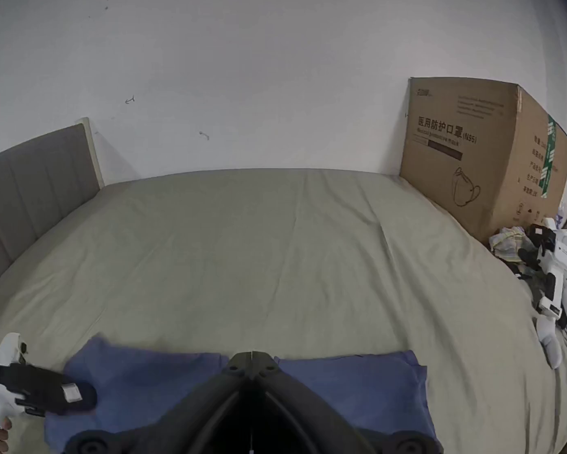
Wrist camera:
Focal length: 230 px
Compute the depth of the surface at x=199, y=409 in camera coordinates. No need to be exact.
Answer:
5 centimeters
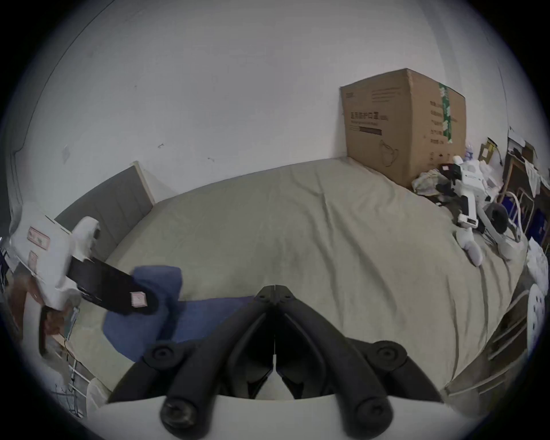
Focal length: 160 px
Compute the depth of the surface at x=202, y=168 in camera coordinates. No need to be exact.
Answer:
99 centimeters
